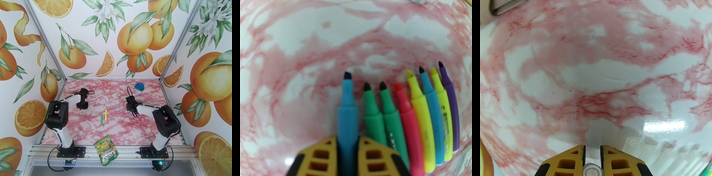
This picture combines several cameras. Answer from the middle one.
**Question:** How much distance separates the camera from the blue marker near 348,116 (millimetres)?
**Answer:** About 81 mm.

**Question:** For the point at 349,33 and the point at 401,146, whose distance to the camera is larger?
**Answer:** I'd go with the point at 349,33.

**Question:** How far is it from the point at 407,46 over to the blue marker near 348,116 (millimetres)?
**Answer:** I get 88 mm.

